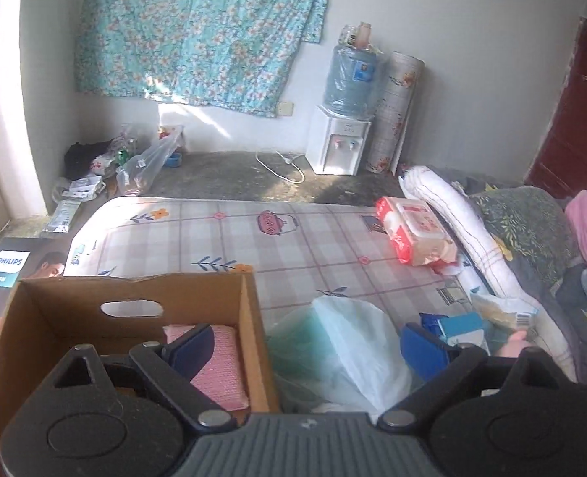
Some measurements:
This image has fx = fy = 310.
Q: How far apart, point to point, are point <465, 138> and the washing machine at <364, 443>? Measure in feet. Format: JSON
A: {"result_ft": null}
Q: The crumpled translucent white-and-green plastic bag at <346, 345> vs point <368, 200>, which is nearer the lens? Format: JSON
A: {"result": "crumpled translucent white-and-green plastic bag at <346, 345>"}
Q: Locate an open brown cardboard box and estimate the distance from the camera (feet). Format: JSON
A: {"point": [136, 315], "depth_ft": 1.1}
